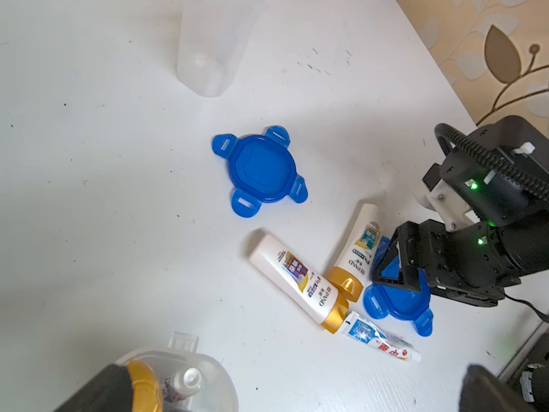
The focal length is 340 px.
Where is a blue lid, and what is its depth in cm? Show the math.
Location: (262, 171)
Opposite edges: (230, 178), (292, 157)
Apparent span = sqrt((292 - 230)^2 + (178 - 157)^2) = 65 px
Real span: about 8.3 cm
Depth = focal length * real span / apparent span = 340 * 8.3 / 65 = 43.4 cm
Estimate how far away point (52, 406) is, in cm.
25.2
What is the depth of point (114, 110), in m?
0.36
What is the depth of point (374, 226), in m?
0.44
